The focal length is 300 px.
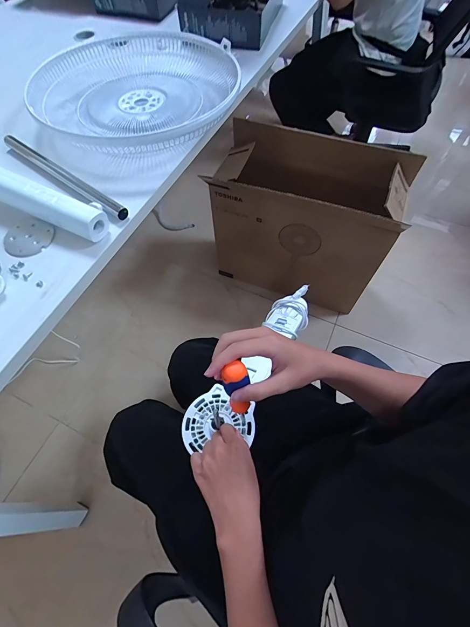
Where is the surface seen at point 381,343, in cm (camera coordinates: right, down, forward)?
(57.6, 12.0, 118.7)

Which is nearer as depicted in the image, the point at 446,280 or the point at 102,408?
the point at 102,408

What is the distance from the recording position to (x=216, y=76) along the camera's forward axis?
0.70 metres

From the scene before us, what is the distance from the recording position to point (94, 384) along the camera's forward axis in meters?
1.13

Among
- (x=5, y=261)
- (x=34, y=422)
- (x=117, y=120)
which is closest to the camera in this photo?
(x=5, y=261)

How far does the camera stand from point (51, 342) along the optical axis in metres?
1.19

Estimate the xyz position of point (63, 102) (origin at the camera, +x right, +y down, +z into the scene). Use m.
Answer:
(-0.357, -0.440, 0.630)

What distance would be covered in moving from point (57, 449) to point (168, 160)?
1.00 metres

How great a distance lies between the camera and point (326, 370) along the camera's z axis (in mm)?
368

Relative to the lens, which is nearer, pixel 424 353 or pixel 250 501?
pixel 250 501

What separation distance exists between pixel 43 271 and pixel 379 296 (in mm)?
1208

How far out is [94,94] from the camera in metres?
0.66

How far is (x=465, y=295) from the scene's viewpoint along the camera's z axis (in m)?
1.22

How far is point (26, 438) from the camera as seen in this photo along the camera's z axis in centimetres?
105.4

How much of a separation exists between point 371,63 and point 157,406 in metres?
1.27

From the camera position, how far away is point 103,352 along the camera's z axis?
1181 millimetres

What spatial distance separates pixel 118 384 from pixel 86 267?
750 mm

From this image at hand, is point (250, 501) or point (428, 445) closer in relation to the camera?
point (428, 445)

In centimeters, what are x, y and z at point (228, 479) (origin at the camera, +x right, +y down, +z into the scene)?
(-0.8, 21.1, 38.3)

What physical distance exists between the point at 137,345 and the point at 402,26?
1.38 metres

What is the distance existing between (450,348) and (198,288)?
1082 millimetres

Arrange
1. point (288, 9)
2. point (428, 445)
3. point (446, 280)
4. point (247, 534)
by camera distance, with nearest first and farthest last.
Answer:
point (428, 445)
point (247, 534)
point (288, 9)
point (446, 280)

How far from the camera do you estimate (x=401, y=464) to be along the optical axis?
0.984ft
